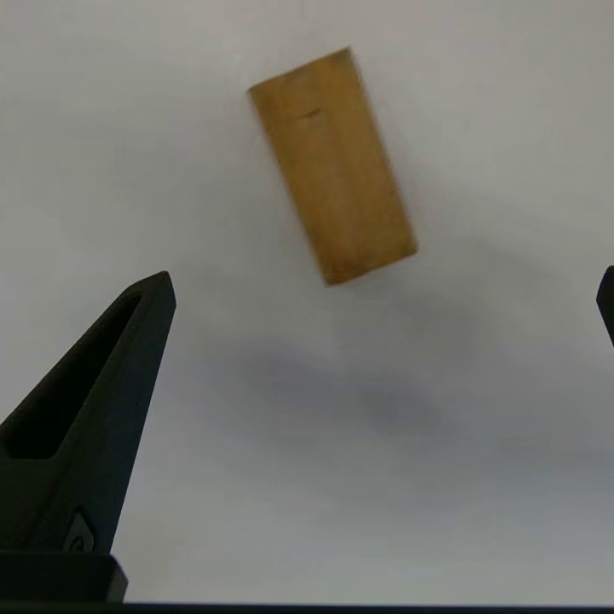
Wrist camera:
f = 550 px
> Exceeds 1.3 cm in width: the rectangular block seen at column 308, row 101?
yep
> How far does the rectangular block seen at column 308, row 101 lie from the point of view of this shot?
around 14.0 cm
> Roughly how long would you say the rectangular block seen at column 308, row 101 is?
around 5.5 cm
